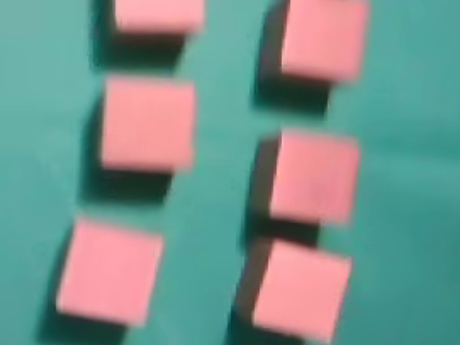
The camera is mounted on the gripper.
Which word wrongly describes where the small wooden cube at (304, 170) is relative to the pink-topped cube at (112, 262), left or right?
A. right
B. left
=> B.
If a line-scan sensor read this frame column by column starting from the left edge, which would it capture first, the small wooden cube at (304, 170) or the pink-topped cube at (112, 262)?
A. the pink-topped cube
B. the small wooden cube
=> A.
